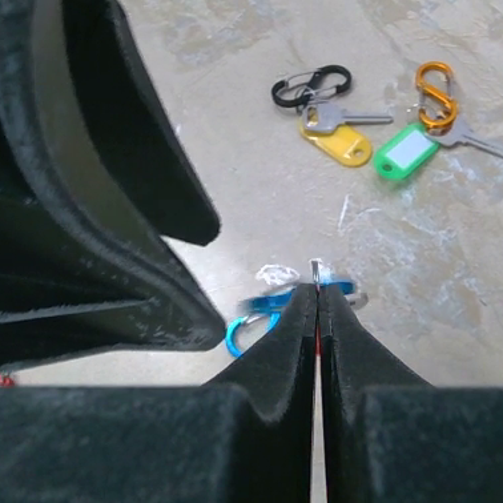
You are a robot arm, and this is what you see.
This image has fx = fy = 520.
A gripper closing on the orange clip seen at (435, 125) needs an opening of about 0.8 inches.
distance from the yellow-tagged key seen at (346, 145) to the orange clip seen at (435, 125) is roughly 2.1 inches
